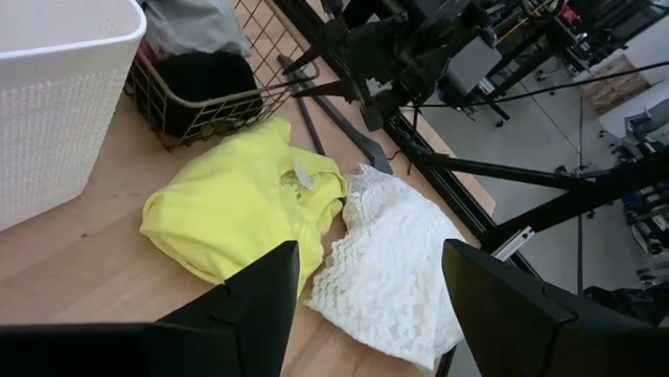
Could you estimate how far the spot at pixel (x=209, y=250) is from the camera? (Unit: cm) 34.6 cm.
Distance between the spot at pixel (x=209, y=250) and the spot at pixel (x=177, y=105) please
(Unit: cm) 15.0 cm.
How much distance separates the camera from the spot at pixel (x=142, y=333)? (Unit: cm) 3.5 cm.
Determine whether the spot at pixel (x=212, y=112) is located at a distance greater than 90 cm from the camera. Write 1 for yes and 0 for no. 0
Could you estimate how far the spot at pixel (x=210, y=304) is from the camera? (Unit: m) 0.065 m.
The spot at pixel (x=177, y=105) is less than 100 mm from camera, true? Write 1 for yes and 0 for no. 0
